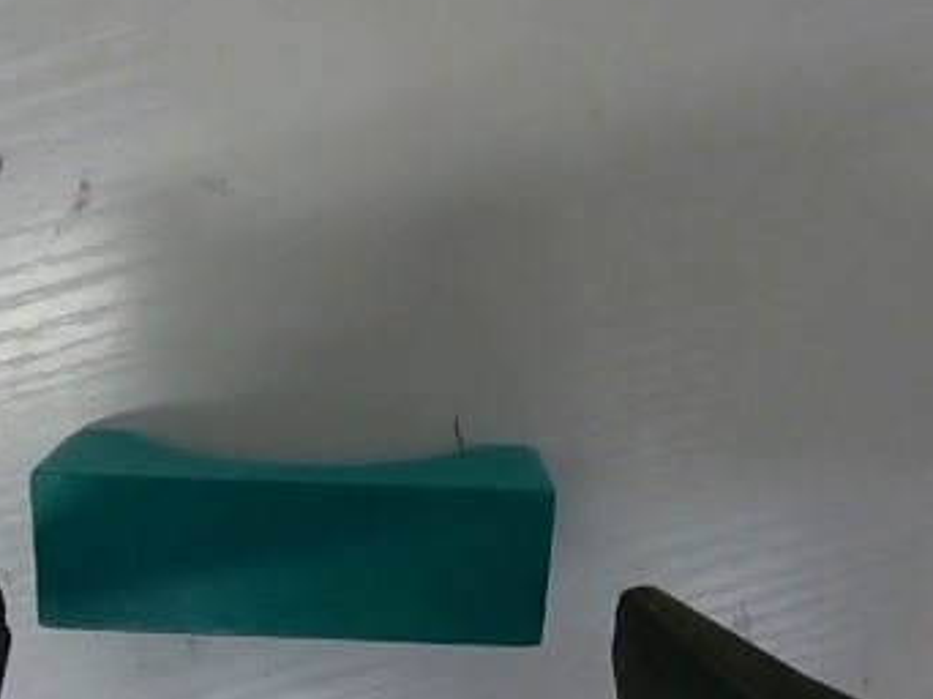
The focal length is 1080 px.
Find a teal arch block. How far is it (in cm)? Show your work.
Location: (426, 550)
Opposite edges: (34, 527), (549, 549)
Size in pixels = √((549 − 34)² + (549 − 527)²) = 515 px
Actual size ≈ 7.4 cm
Distance = focal length × actual size ÷ size in pixels = 1080 × 7.4 ÷ 515 = 15.5 cm
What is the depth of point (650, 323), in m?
0.165
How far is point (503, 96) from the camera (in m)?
0.157
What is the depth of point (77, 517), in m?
0.154
